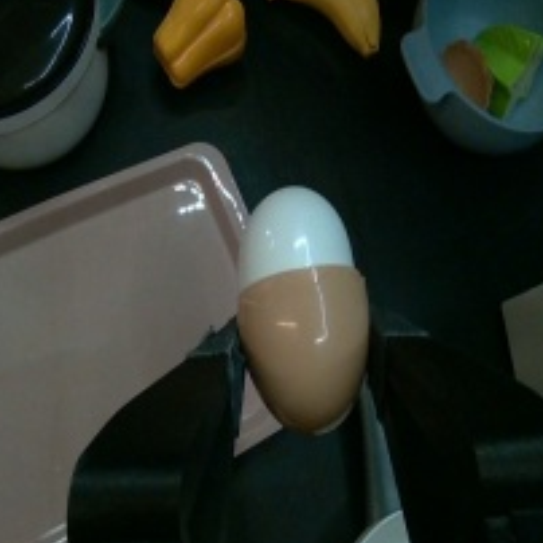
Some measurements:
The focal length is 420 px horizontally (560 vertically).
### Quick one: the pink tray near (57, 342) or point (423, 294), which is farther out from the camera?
point (423, 294)

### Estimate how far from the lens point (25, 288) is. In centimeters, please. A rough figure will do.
27 cm

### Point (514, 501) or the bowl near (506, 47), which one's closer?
point (514, 501)

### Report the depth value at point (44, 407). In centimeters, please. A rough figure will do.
25 cm

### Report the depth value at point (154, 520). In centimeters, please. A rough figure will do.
7 cm

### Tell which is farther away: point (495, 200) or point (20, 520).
point (495, 200)

